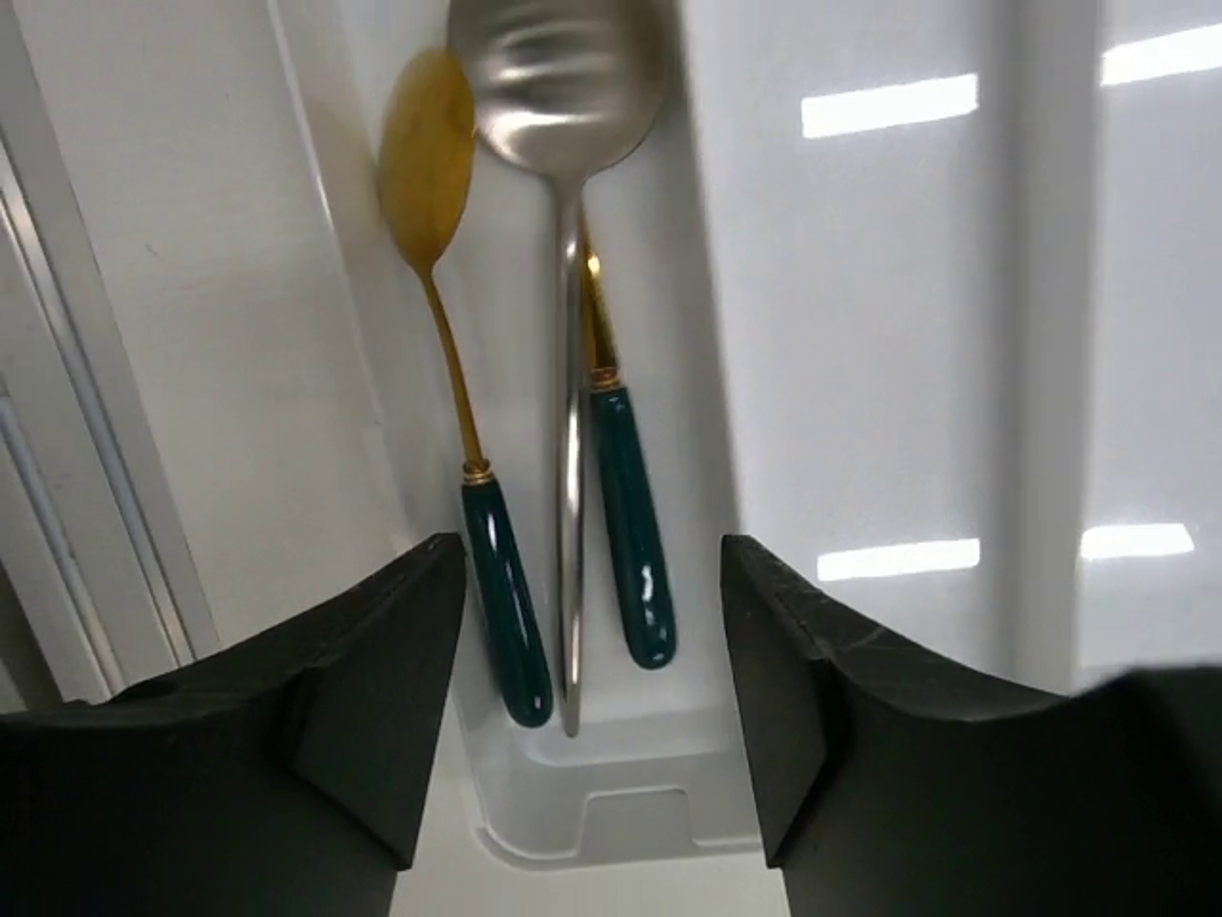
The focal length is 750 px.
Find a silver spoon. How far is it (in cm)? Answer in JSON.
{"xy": [566, 75], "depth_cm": 17.0}
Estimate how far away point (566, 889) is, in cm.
27.0
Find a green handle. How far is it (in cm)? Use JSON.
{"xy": [520, 663], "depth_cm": 21.9}
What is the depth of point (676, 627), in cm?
22.5
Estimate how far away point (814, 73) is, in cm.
17.5
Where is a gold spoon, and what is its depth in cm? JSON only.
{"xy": [426, 153], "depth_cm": 17.0}
